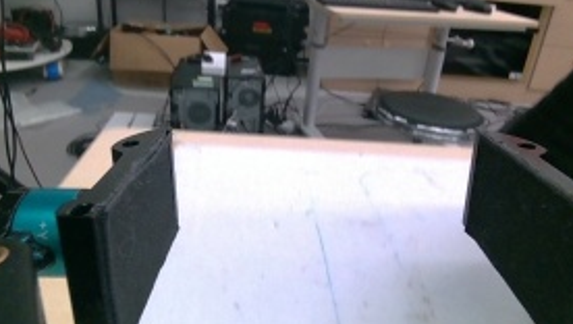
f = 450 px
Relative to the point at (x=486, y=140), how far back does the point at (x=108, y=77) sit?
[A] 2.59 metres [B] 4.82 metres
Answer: [A]
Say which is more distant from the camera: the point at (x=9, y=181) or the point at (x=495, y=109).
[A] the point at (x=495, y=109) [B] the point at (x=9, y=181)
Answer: [A]
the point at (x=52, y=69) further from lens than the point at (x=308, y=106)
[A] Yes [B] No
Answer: [A]
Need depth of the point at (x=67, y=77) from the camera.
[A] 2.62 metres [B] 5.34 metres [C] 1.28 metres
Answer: [A]
